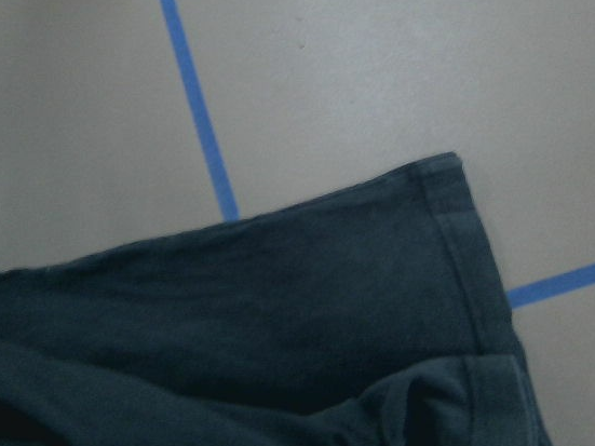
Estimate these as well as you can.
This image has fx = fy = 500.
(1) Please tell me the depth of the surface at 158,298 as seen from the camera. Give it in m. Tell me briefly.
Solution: Estimated at 0.27 meters.
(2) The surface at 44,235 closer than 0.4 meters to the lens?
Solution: yep
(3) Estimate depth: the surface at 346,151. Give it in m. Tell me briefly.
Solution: Roughly 0.29 meters.
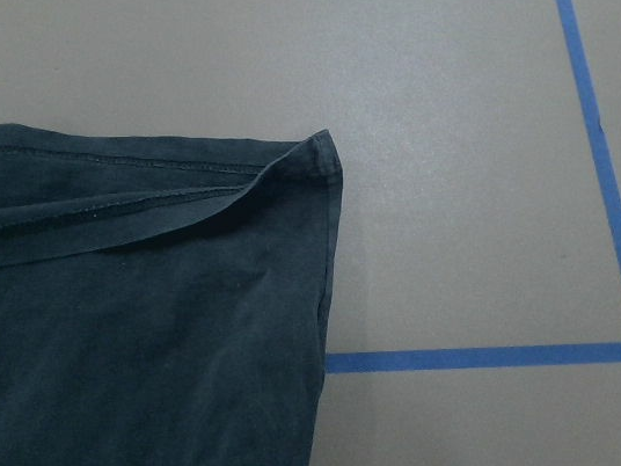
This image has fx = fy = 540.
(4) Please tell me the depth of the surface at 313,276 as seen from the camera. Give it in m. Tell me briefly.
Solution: Estimated at 0.28 meters.
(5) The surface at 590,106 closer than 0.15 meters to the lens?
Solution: nope
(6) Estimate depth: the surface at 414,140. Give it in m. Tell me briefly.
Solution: Roughly 0.32 meters.
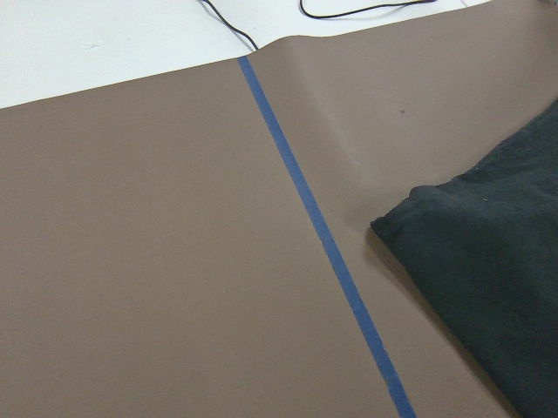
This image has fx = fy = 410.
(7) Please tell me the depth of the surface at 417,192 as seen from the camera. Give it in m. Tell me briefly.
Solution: Estimated at 0.33 meters.
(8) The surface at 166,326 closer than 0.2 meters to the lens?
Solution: nope
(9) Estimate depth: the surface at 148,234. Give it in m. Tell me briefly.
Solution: Roughly 0.31 meters.
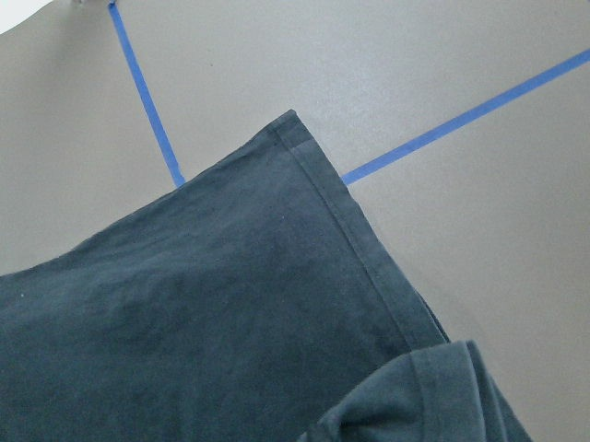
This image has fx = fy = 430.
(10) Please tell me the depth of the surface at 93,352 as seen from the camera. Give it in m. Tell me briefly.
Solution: Estimated at 0.32 meters.
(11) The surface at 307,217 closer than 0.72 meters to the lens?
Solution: yep
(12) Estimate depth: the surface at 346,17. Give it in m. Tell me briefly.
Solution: Roughly 0.42 meters.
